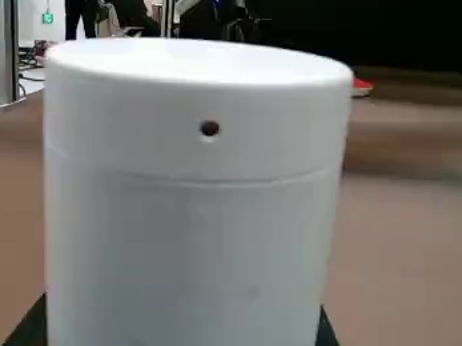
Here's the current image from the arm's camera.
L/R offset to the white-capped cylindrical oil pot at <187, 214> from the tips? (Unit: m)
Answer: 0.006 right
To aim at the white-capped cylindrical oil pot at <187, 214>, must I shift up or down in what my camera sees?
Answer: up
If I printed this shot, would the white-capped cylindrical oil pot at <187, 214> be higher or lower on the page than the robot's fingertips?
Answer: higher
